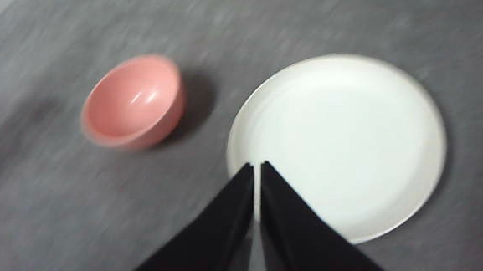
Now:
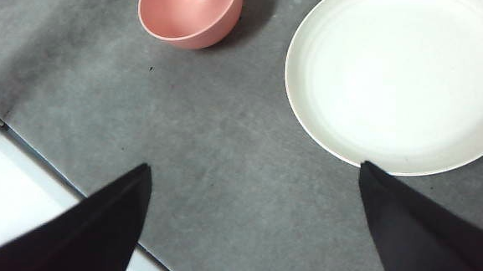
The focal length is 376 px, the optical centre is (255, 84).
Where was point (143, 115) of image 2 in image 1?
[92, 223]
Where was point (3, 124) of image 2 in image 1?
out of view
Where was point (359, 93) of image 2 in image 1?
[298, 170]
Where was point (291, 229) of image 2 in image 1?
out of view
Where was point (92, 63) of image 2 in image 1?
[38, 177]
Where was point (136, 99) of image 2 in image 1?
[84, 207]
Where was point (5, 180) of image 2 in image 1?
out of view
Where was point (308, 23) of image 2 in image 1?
[245, 112]
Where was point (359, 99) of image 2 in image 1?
[298, 176]
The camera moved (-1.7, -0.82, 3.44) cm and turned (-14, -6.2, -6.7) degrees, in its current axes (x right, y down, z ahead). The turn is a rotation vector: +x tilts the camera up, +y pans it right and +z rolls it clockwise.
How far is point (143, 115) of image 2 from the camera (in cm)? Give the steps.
In image 1: (92, 223)
Lens distortion: small
With the camera's turn undone = (92, 223) rotated by (14, 6.2, 6.7) degrees = (137, 107)
Shift in y = 107 - 115 = -8 px, too small to triangulate
Depth ~ 42.2 cm
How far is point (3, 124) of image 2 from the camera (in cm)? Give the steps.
In image 1: out of view, so can't triangulate
Depth ~ 49.0 cm
